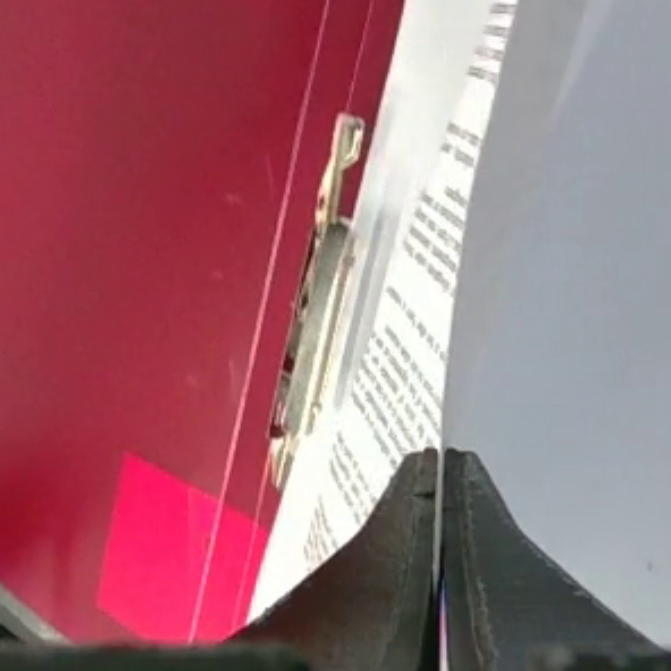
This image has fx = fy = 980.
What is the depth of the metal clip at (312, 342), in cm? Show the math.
Real size ~ 12.8 cm
Edge pixels: (282, 485), (360, 121)
Apparent size = sqrt((360 - 282)**2 + (485 - 121)**2) = 372 px
Depth = focal length * real size / apparent size = 980 * 12.8 / 372 = 33.7 cm
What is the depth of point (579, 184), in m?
0.274
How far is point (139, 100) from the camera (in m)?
0.383
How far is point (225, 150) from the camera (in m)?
0.358
